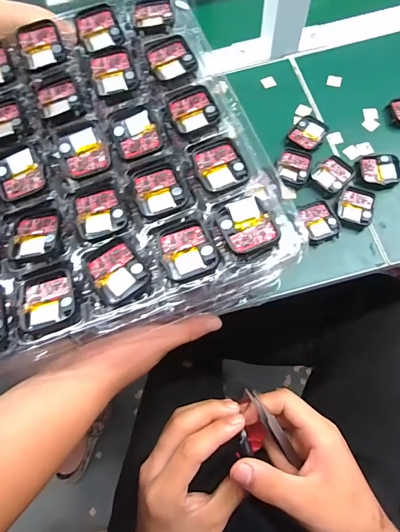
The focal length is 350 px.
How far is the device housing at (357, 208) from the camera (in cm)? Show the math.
Edges: (361, 189), (350, 228)
Real size: about 4.4 cm
Size in pixels = sqrt((361 - 350)^2 + (228 - 189)^2) = 41 px
Depth = focal length * real size / size in pixels = 350 * 4.4 / 41 = 37.6 cm
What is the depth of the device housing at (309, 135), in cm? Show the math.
Edges: (316, 118), (298, 148)
Real size: about 4.1 cm
Size in pixels = sqrt((316 - 298)^2 + (148 - 118)^2) = 35 px
Depth = focal length * real size / size in pixels = 350 * 4.1 / 35 = 41.0 cm
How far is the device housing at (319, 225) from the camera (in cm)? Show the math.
Edges: (313, 202), (327, 241)
Real size: about 4.4 cm
Size in pixels = sqrt((327 - 313)^2 + (241 - 202)^2) = 41 px
Depth = focal length * real size / size in pixels = 350 * 4.4 / 41 = 37.6 cm
